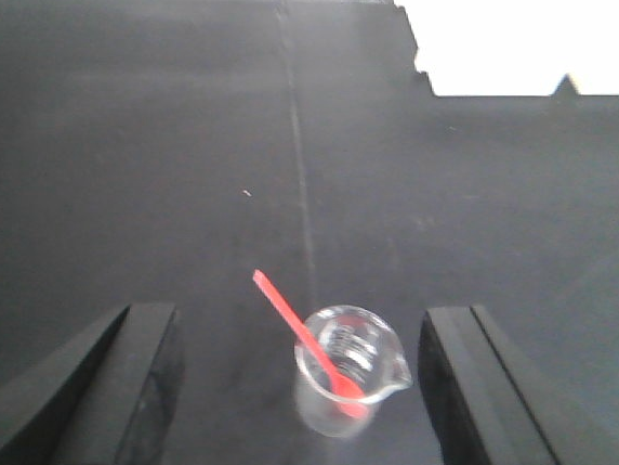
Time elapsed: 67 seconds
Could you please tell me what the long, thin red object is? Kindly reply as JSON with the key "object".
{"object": "spoon"}
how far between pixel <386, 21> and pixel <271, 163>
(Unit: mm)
The straight-line distance between pixel <386, 21> and pixel <271, 163> is 287 millimetres.
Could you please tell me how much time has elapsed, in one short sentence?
The time elapsed is 67 seconds.
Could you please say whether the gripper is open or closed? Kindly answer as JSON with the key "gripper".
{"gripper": "open"}
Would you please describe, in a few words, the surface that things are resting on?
A dark, flat surface
